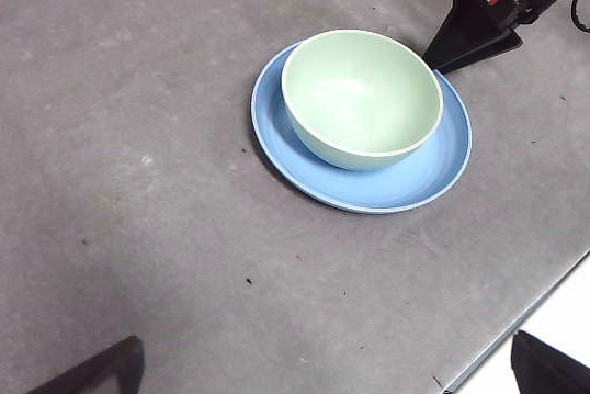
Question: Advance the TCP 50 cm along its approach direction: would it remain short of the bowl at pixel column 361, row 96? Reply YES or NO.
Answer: NO

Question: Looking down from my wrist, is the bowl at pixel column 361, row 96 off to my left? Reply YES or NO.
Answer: NO

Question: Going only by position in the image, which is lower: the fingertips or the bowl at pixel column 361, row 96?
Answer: the fingertips

